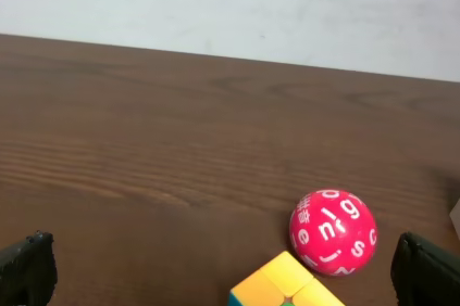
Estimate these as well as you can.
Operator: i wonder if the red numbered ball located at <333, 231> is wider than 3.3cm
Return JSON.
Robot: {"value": true}
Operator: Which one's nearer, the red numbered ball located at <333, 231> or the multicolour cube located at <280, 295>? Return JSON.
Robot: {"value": "multicolour cube"}
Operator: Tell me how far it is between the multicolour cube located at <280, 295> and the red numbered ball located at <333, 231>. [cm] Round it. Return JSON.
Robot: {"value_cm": 6}
